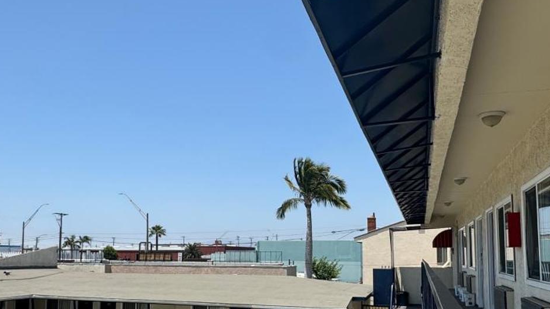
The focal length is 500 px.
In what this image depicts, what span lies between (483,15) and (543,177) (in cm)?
321

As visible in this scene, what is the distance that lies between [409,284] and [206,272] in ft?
36.1

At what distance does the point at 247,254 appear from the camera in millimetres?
62914

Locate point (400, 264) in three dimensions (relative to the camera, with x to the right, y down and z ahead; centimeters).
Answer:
(759, 679, 3019)

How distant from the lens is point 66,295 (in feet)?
59.2

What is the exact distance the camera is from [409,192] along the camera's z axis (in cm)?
1241

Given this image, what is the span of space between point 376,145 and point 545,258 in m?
2.44

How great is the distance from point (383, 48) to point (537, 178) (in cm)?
351

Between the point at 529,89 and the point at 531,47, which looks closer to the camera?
the point at 531,47

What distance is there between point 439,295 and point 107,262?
31.5m

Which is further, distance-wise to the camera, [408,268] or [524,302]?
[408,268]

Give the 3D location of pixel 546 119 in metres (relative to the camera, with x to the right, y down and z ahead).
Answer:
(3.06, -0.36, 5.93)

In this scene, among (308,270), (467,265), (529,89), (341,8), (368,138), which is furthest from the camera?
(308,270)

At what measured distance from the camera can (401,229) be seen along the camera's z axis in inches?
1156

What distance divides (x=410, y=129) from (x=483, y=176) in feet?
16.2

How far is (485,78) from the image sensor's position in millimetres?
4733

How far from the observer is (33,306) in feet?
71.0

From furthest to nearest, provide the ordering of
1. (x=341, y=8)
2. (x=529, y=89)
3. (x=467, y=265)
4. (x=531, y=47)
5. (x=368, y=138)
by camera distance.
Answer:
(x=467, y=265)
(x=368, y=138)
(x=529, y=89)
(x=531, y=47)
(x=341, y=8)

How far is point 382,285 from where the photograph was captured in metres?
21.3

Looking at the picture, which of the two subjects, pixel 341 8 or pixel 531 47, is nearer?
pixel 341 8

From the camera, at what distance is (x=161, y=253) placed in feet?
206

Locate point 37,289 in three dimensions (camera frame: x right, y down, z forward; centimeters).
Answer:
(-989, 563, 1976)

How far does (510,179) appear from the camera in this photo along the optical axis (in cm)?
816
